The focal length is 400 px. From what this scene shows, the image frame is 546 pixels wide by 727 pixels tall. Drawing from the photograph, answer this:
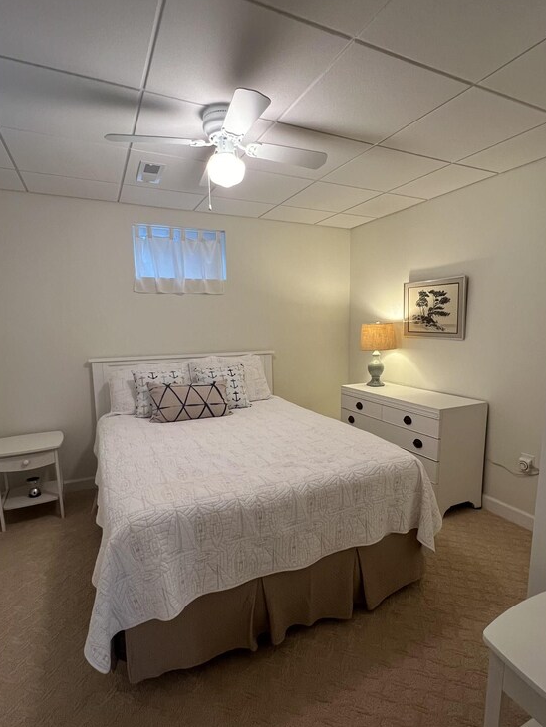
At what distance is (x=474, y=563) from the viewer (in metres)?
2.33

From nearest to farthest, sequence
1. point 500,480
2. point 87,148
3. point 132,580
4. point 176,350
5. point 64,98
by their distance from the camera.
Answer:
point 132,580 → point 64,98 → point 87,148 → point 500,480 → point 176,350

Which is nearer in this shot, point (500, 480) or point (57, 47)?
point (57, 47)

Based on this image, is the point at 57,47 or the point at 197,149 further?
the point at 197,149

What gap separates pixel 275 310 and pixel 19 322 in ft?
7.33

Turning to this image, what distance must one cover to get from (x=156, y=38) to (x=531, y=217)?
243cm

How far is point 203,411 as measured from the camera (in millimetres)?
2932

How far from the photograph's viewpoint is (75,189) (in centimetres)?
307

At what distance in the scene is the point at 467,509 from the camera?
302 cm

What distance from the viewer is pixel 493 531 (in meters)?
2.69

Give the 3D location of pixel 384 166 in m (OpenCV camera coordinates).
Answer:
(0.72, -1.26, 2.64)

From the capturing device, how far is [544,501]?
1.38 metres

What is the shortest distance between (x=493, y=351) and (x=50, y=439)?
11.1ft

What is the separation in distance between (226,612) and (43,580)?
128cm

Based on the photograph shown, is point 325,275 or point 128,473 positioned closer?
point 128,473

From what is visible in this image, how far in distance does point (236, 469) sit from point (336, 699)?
99 cm

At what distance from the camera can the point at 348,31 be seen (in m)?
1.45

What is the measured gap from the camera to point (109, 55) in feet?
5.05

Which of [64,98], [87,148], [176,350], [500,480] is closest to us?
[64,98]

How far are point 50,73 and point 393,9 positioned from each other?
1312mm

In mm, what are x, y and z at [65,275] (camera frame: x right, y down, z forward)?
(-1696, -711, 3293)

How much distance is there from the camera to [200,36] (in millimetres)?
1447

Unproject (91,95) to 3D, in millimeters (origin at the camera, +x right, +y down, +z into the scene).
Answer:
(-794, -1166, 1798)
